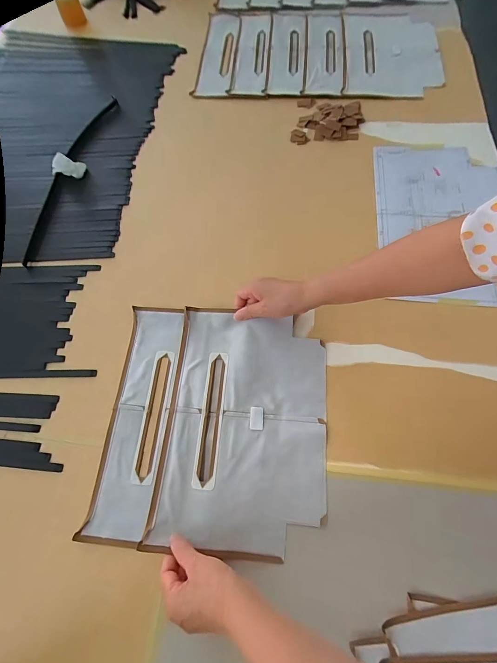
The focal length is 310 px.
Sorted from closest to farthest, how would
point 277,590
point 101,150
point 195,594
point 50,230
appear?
point 195,594, point 277,590, point 50,230, point 101,150

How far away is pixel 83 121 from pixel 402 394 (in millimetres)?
881

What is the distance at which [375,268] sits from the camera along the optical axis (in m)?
0.400

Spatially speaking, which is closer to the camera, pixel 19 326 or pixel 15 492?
pixel 15 492

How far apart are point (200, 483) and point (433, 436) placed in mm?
341

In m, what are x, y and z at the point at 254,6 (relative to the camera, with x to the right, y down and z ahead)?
(0.016, -0.874, 0.838)

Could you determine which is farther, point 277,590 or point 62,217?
point 62,217

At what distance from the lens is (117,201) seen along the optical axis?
62.2cm

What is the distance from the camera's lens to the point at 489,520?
1.336ft

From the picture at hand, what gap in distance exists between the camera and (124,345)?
1.677ft

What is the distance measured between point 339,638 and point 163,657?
0.700 feet

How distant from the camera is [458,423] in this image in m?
0.454

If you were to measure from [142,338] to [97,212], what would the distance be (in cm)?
30.0

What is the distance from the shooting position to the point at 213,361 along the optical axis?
0.502 metres

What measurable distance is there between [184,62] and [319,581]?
1077mm

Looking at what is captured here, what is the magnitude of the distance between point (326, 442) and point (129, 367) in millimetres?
326

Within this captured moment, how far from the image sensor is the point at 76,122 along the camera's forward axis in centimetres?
71.5

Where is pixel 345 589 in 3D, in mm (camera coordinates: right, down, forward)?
(120, 321, 383)

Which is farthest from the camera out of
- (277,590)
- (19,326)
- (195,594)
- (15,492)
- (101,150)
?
(101,150)

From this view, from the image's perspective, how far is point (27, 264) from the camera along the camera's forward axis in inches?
22.42

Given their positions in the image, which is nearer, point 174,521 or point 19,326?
point 174,521

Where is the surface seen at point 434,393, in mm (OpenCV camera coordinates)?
(282, 95, 472)

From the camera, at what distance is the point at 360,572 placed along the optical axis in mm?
390
